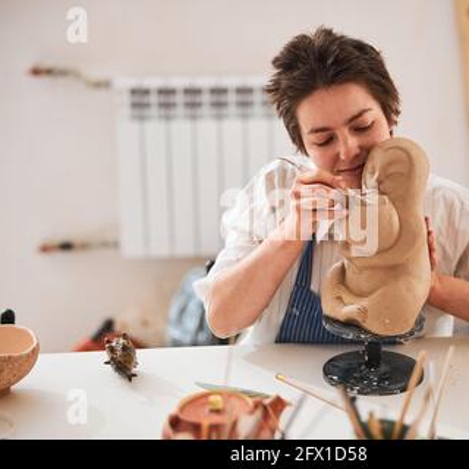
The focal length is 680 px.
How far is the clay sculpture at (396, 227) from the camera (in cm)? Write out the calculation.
Edge pixels: (420, 146), (363, 329)
Real size across the view ≈ 26.5 cm
Size in the image = sqrt((420 - 363)^2 + (329 - 146)^2) = 192 px
Distance = focal length * real size / size in the image = 680 * 26.5 / 192 = 93.9 cm
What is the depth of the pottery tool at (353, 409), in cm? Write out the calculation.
Edge pixels: (342, 386), (361, 439)
Real size across the view ≈ 6.5 cm
Size in the image = sqrt((361 - 342)^2 + (439 - 386)^2) = 56 px
Distance = focal length * real size / size in the image = 680 * 6.5 / 56 = 78.9 cm
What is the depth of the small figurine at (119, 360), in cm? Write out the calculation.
Edge pixels: (125, 333), (125, 378)
Real size across the view ≈ 6.7 cm
Size in the image = 378 - 333 = 45 px
Distance = focal length * real size / size in the image = 680 * 6.7 / 45 = 101.2 cm
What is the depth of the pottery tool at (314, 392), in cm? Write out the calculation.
Edge pixels: (275, 375), (344, 407)
Real size across the view ≈ 10.8 cm
Size in the image = sqrt((344 - 275)^2 + (407 - 375)^2) = 76 px
Distance = focal length * real size / size in the image = 680 * 10.8 / 76 = 96.6 cm
